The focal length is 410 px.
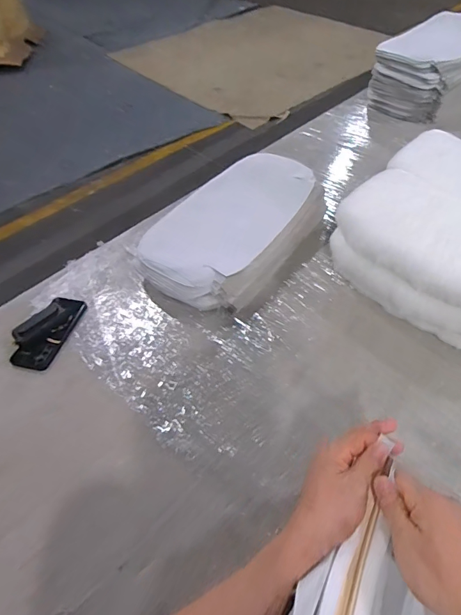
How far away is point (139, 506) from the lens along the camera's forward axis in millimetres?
687

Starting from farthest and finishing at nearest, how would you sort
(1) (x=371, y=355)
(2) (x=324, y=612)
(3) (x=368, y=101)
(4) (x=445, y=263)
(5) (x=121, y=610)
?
(3) (x=368, y=101), (1) (x=371, y=355), (4) (x=445, y=263), (5) (x=121, y=610), (2) (x=324, y=612)

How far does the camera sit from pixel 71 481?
0.71m

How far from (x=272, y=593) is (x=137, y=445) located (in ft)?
1.23

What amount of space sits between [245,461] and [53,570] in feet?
0.97

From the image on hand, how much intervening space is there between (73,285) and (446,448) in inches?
31.75

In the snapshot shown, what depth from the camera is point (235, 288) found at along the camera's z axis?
0.86 meters

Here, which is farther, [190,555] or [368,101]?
[368,101]

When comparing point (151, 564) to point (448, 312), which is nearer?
point (151, 564)

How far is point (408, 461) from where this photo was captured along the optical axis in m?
0.67

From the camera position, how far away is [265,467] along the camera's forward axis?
2.277 feet

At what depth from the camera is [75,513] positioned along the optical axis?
682 mm

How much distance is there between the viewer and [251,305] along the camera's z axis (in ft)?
2.93

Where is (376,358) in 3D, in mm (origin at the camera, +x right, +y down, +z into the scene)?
(276, 95, 773)

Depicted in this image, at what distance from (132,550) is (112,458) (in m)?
0.14

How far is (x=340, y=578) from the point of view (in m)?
0.42

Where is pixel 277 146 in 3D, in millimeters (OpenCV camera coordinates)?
(150, -519, 1272)

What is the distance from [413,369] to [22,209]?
7.850 feet

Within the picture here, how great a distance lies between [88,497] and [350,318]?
21.62 inches

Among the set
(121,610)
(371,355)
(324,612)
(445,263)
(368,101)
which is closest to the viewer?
(324,612)

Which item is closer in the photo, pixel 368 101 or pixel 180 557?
pixel 180 557

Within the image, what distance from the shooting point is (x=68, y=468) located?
2.356 ft

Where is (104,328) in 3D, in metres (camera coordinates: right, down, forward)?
(-0.257, 0.039, 0.894)
